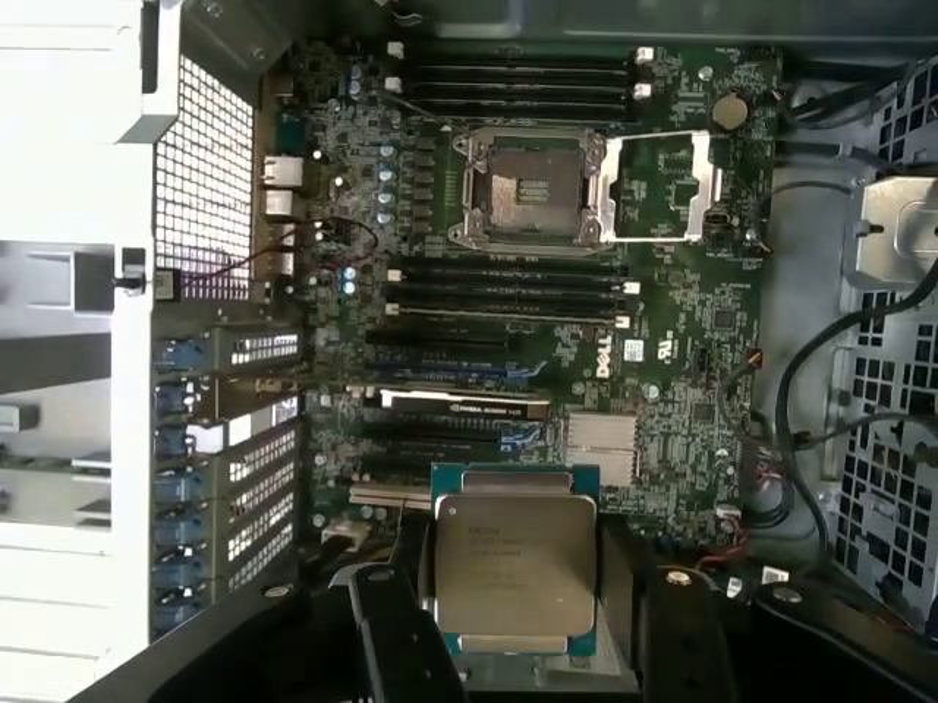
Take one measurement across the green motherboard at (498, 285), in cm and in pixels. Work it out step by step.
True size: about 28.0 cm
Edges: (308, 278), (759, 296)
Apparent size = sqrt((759 - 308)^2 + (296 - 278)^2) = 451 px
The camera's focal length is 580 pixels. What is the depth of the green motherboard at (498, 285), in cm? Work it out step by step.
Depth = focal length * true size / apparent size = 580 * 28.0 / 451 = 36.0 cm
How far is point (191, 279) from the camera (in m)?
0.277
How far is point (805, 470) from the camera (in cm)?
37.2
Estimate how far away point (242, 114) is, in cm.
31.9
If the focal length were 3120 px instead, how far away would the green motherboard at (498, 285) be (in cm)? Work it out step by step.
Depth = focal length * true size / apparent size = 3120 * 28.0 / 451 = 193.7 cm
